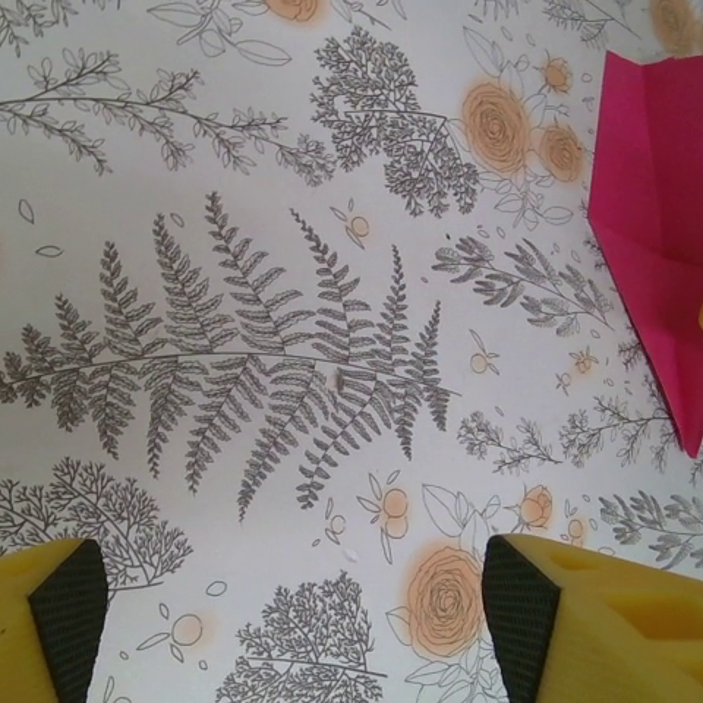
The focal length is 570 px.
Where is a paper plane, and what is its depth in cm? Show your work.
Location: (674, 205)
Opposite edges: (667, 59), (667, 410)
Size in pixels = 410 - 59 = 351 px
Physical size ≈ 18.1 cm
Distance = focal length × physical size / size in pixels = 570 × 18.1 / 351 = 29.4 cm
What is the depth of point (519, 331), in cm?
23.9
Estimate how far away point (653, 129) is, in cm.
29.4
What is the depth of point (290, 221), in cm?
19.4
